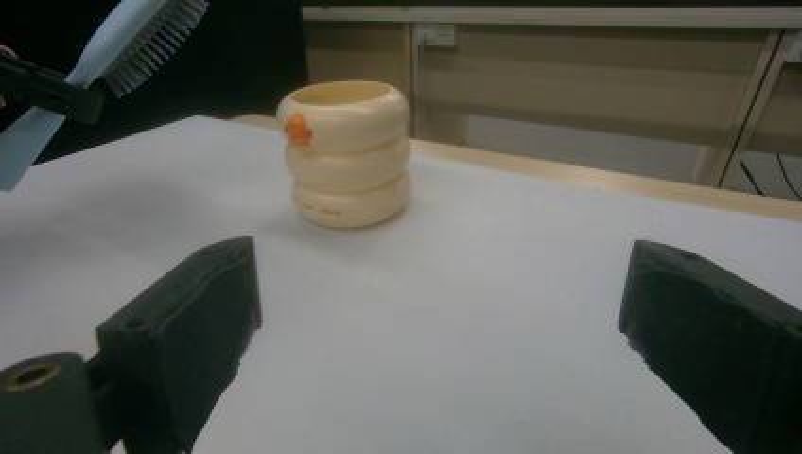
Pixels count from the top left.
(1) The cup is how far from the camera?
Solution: 301 mm
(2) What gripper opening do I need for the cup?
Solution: 96 mm
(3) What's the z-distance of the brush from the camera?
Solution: 292 mm
